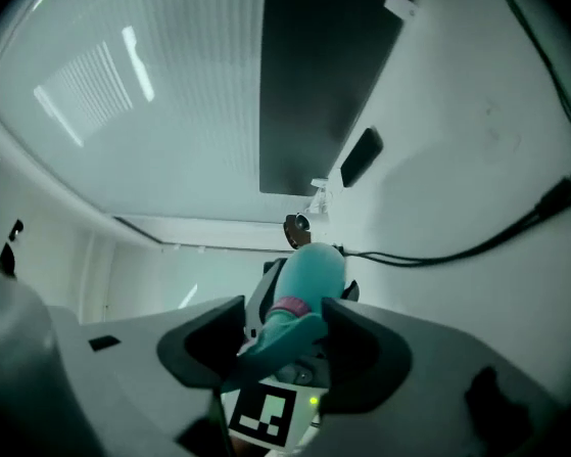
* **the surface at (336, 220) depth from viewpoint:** 47.9 cm
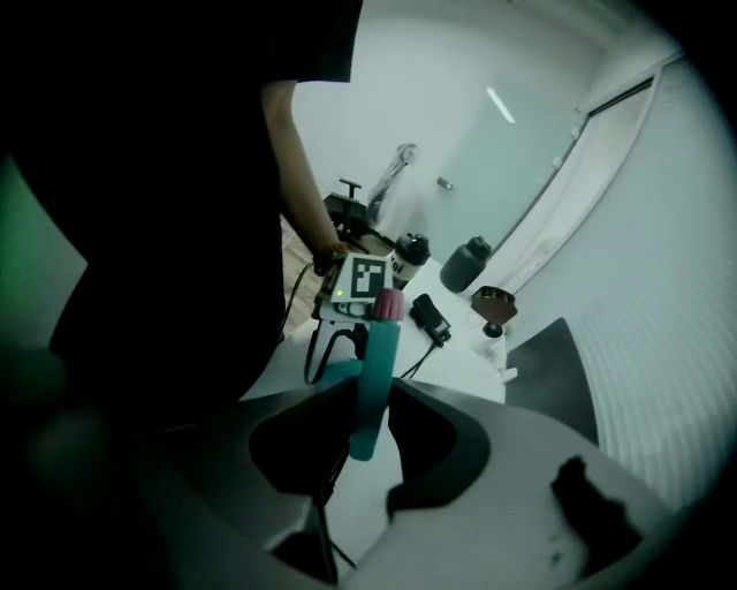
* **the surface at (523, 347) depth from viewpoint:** 45.4 cm
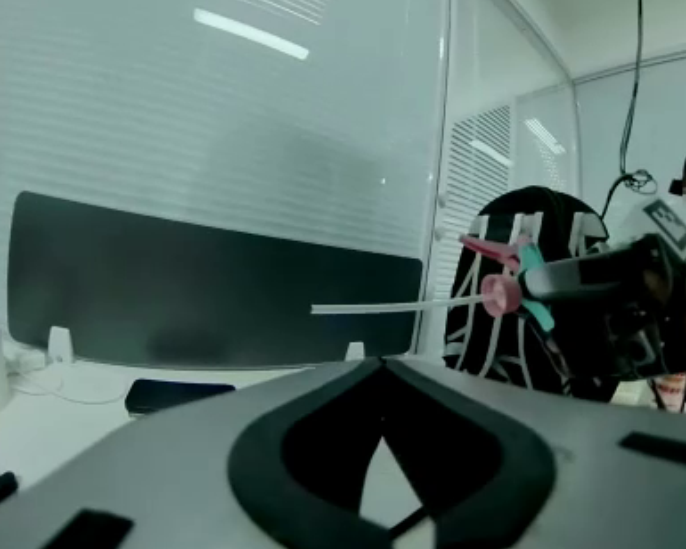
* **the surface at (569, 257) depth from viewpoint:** 32.0 cm
